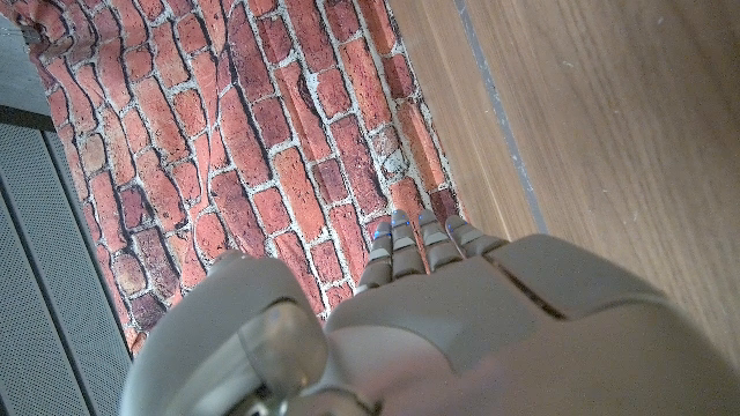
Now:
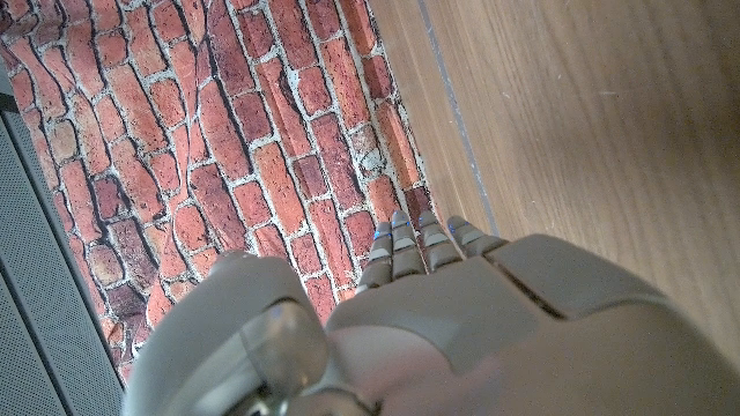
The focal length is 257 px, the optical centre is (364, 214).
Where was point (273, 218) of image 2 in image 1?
[293, 225]
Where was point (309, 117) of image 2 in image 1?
[328, 120]
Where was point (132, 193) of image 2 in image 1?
[155, 202]
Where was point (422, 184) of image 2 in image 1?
[448, 186]
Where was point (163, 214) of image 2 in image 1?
[185, 223]
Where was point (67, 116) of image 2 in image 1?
[97, 129]
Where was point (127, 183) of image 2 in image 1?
[151, 192]
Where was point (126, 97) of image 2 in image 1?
[151, 109]
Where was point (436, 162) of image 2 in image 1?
[465, 160]
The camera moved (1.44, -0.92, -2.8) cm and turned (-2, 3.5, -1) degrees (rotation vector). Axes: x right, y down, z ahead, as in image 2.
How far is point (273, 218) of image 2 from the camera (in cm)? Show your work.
Same point in image 1: (293, 225)
Lens distortion: small
Corrected for the turn = (293, 225) rotated by (2, -3.5, 1) degrees = (276, 215)
Disparity in x = 276 − 273 = 3 px, too small to triangulate
Depth by eye ≈ 57.9 cm
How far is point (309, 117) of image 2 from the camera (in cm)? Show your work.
Same point in image 1: (328, 120)
Lens distortion: small
Corrected for the turn = (328, 120) rotated by (2, -3.5, 1) degrees = (313, 108)
Disparity in y = 108 − 117 = -9 px, too small to triangulate
Depth by eye ≈ 56.1 cm
